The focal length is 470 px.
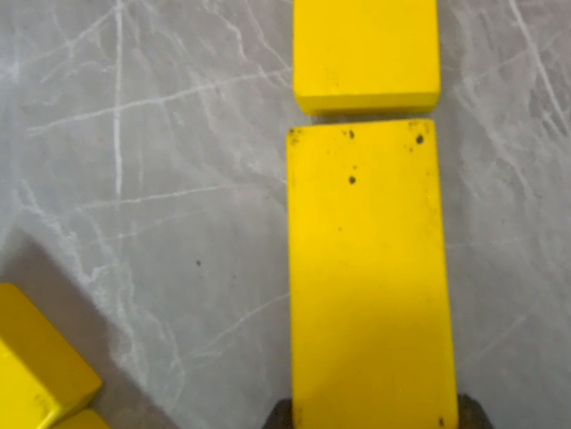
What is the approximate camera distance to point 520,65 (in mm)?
102

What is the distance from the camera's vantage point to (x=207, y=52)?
117mm

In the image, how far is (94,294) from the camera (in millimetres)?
118

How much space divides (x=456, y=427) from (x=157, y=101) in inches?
3.65

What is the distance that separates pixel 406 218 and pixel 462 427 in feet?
0.12

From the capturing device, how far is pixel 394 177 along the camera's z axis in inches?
3.59

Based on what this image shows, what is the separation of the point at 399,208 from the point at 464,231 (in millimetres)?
22

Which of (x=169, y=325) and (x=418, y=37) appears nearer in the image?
(x=418, y=37)

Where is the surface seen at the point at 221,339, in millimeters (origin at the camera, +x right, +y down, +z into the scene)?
(-12, 25, 112)

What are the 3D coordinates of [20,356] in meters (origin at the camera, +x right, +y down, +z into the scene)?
(-0.048, 0.024, 0.105)

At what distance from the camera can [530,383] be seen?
0.10 m

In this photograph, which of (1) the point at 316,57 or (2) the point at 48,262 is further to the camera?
(2) the point at 48,262

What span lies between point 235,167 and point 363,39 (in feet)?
0.13

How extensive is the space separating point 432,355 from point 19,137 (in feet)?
0.34

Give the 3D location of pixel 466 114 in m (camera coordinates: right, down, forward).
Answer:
(0.042, -0.022, 0.103)

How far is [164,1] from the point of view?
121mm

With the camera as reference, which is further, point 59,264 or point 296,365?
point 59,264

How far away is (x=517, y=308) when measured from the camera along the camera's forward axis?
9.9 cm

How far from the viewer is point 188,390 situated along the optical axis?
0.11 m

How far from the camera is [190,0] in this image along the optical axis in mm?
119

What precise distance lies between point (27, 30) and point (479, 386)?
13.2cm
